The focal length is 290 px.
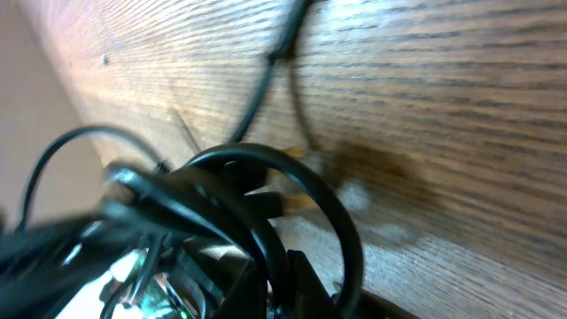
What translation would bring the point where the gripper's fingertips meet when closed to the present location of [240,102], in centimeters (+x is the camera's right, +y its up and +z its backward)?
(-1.7, 5.9, -2.9)

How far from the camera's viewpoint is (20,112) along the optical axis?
0.685 metres

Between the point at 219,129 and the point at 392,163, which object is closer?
the point at 392,163

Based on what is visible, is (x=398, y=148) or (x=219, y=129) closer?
(x=398, y=148)

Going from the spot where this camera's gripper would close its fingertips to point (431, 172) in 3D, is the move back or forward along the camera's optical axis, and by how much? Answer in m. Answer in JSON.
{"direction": "back", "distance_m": 0.023}

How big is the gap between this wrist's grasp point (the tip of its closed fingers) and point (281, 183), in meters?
0.038

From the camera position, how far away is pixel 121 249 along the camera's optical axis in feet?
0.363

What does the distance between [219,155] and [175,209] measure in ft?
0.073

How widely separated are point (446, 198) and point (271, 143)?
2.66 inches

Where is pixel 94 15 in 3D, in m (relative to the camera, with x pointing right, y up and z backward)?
(-0.151, 0.116, -0.231)

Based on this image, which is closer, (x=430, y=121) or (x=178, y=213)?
(x=430, y=121)

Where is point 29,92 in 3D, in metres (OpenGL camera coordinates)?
(-0.607, 0.160, -0.688)

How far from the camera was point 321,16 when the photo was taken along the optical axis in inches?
2.97

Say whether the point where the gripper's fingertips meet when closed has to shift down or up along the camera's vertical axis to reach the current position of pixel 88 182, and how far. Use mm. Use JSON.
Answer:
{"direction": "down", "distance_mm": 32}

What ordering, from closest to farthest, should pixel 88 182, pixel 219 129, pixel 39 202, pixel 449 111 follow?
pixel 449 111
pixel 219 129
pixel 39 202
pixel 88 182

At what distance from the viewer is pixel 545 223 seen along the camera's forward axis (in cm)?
5.8

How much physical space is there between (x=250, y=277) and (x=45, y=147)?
0.888 metres

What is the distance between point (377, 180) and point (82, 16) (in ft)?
0.995

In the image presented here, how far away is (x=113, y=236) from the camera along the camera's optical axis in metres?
0.107

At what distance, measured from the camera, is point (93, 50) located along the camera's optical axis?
0.934ft

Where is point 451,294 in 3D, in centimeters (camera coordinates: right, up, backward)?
(5.0, -4.0, -8.4)

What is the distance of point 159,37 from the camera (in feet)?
0.511

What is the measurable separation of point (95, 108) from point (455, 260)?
1.654ft

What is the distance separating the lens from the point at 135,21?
171 millimetres

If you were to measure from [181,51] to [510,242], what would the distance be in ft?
0.488

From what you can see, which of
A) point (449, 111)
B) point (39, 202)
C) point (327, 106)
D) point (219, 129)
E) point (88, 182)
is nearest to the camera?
point (449, 111)

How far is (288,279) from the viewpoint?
0.078 m
